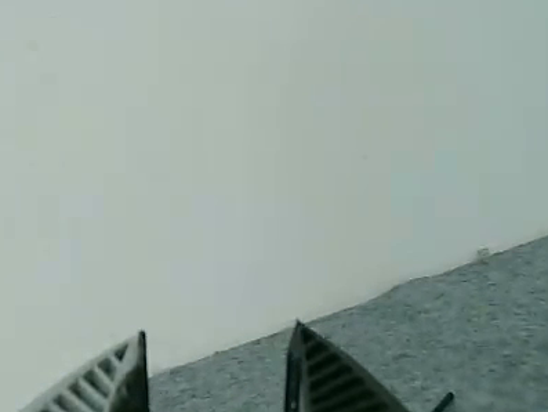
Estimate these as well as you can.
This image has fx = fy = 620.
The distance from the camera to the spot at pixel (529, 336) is 46.7 centimeters.
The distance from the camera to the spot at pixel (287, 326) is 52.7 centimeters.
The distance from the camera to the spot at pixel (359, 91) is 51.3 centimeters.
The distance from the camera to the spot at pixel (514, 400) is 40.0 centimeters.
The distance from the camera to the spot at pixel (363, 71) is 51.1 centimeters.
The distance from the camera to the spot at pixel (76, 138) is 43.5 centimeters.
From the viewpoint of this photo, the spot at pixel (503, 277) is 56.5 centimeters away.
